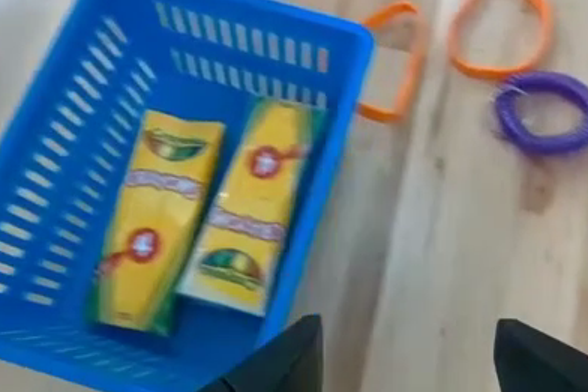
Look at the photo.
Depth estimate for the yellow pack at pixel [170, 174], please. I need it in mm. 207 millimetres
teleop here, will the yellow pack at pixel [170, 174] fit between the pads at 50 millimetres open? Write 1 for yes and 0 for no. 1
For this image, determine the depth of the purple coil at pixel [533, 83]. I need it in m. 0.242 metres
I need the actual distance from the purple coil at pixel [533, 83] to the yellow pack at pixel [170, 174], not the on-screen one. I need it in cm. 17.9 centimetres
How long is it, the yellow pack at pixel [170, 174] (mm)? 93 millimetres
